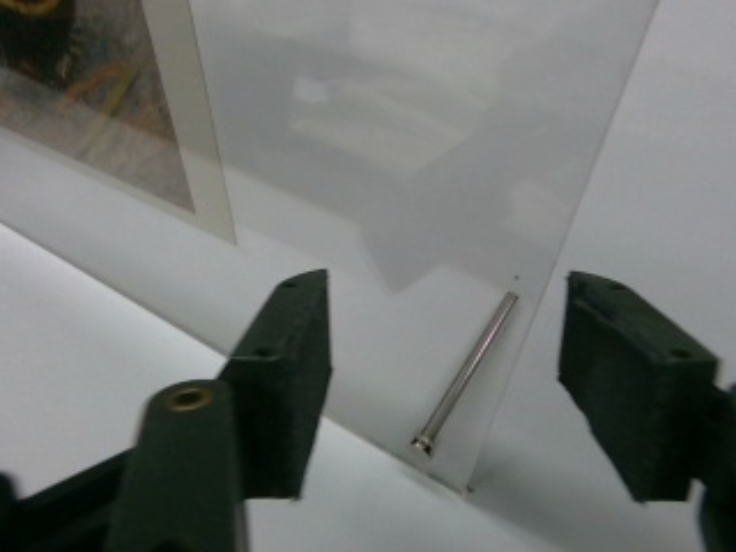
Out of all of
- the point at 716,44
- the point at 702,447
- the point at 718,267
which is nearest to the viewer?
the point at 702,447

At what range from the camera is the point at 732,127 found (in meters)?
0.214

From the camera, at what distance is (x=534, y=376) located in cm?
15.4

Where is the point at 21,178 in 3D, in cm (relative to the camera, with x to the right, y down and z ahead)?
(-15.3, -4.3, 23.2)

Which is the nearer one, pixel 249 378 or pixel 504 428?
pixel 249 378

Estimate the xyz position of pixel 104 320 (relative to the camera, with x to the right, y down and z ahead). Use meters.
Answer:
(-0.091, 0.016, 0.181)

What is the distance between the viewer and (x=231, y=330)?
17.4 cm

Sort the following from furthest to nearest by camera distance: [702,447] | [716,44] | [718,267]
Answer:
[716,44] > [718,267] > [702,447]

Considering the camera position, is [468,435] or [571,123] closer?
[468,435]

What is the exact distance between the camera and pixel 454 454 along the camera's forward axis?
0.143 meters

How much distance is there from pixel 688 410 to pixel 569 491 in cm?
7.8

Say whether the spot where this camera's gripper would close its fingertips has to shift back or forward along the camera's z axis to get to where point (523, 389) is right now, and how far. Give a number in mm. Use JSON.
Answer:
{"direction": "forward", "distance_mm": 40}

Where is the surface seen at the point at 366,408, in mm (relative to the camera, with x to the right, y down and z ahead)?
(0, 40, 153)

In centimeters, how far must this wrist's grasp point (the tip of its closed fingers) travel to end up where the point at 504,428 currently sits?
5.7

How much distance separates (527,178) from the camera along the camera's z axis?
204 mm

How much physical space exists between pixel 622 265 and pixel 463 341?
0.067m

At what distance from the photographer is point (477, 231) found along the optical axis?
7.51 inches

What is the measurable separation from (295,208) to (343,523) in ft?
0.394

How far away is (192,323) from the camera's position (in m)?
0.177

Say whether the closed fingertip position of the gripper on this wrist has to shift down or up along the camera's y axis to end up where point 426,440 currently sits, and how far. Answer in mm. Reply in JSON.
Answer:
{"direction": "down", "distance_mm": 40}

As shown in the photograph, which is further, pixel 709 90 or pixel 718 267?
pixel 709 90

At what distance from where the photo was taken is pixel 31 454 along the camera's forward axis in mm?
154

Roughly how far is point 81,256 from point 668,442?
0.671 feet

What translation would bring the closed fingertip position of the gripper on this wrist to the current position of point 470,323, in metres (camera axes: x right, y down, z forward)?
(0.018, 0.010, 0.056)

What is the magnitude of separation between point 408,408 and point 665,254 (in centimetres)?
11.2

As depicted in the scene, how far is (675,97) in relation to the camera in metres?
0.230
